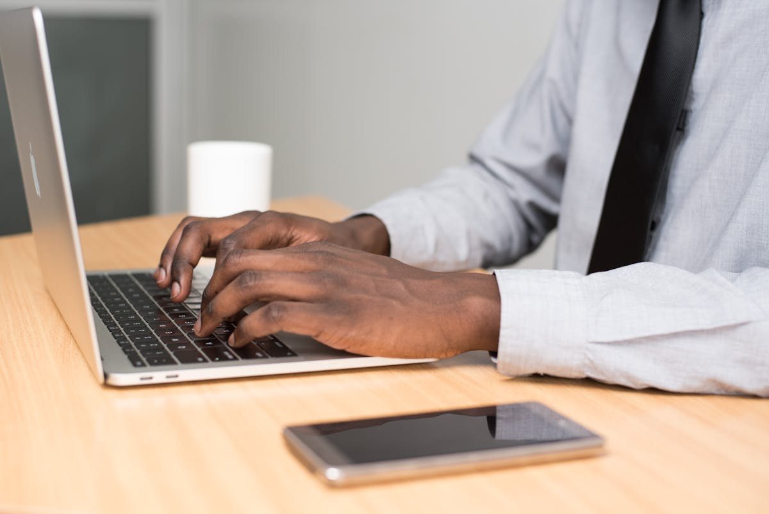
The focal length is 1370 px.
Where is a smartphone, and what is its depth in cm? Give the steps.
Location: (439, 443)
Endpoints: (292, 450), (599, 436)
Size in pixels = √((599 - 292)² + (450 - 436)²) = 307 px
Actual size ≈ 15.0 cm
Depth = focal length × actual size / size in pixels = 1370 × 15.0 / 307 = 66.9 cm
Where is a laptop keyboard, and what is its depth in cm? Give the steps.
Location: (166, 324)
Endpoints: (91, 296), (293, 356)
Size in pixels = √((293 - 91)² + (356 - 296)²) = 211 px
Actual size ≈ 12.6 cm
Depth = focal length × actual size / size in pixels = 1370 × 12.6 / 211 = 81.8 cm
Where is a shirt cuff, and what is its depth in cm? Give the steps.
Location: (542, 323)
Endpoints: (535, 270), (549, 374)
Size in pixels = √((549 - 535)² + (374 - 270)²) = 105 px
Actual size ≈ 6.0 cm
Depth = focal length × actual size / size in pixels = 1370 × 6.0 / 105 = 78.3 cm
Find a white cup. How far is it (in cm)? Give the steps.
Location: (227, 178)
Endpoints: (188, 185), (272, 169)
Size in pixels = √((272 - 188)² + (185 - 169)²) = 86 px
Actual size ≈ 7.0 cm
Depth = focal length × actual size / size in pixels = 1370 × 7.0 / 86 = 111.5 cm
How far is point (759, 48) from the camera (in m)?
0.947
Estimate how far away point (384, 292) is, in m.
0.776
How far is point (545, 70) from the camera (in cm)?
117.9
